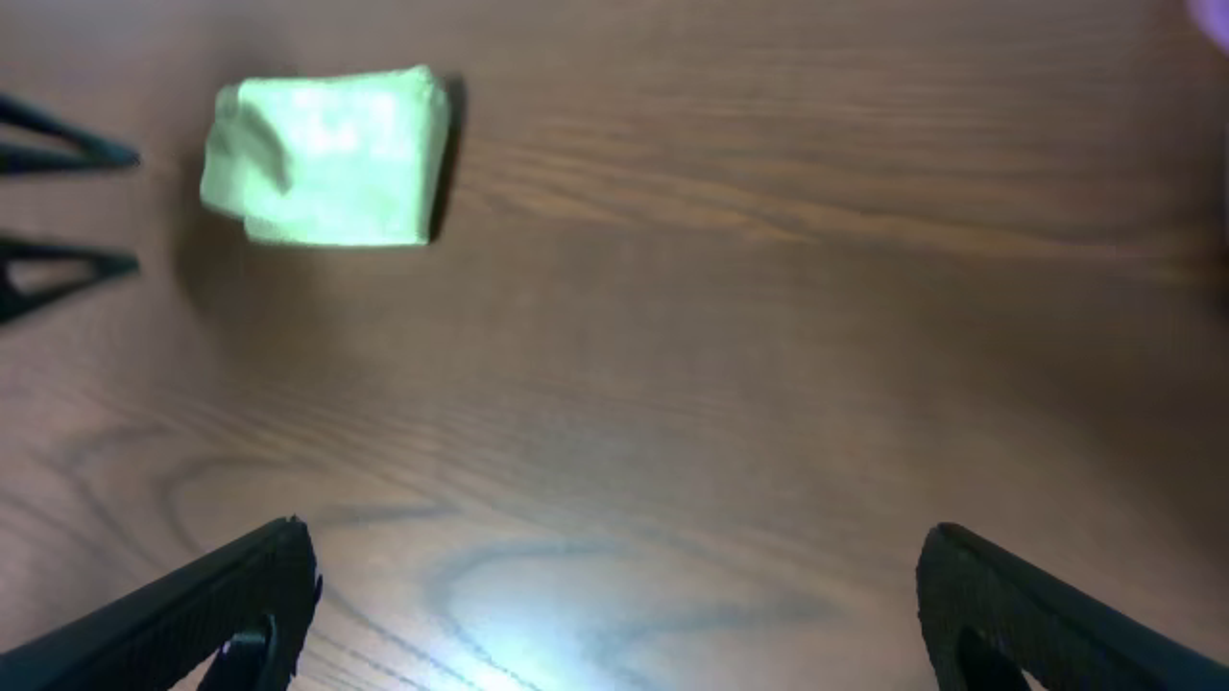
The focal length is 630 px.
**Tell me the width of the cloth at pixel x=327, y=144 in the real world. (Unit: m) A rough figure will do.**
0.11 m

